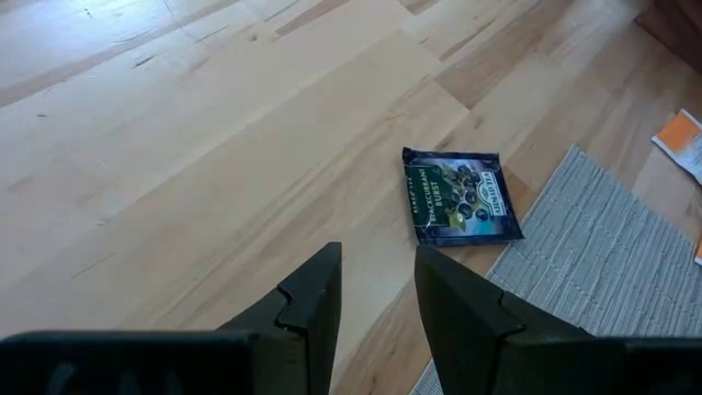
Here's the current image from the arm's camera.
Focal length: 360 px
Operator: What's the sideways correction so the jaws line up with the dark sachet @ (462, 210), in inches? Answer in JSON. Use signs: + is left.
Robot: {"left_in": -2.3}
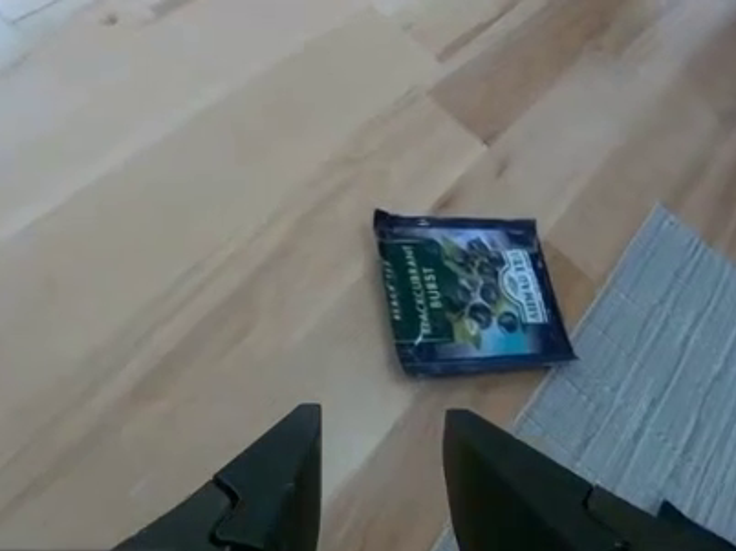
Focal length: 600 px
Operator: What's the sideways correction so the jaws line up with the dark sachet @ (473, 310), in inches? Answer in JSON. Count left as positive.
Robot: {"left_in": -1.6}
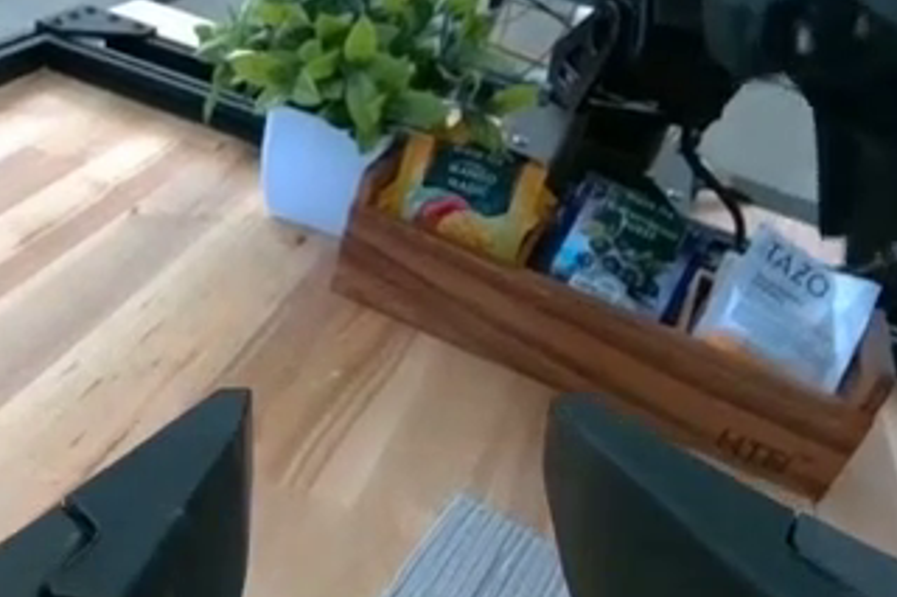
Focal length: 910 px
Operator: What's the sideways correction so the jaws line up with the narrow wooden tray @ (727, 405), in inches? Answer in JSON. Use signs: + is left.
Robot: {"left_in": -6.4}
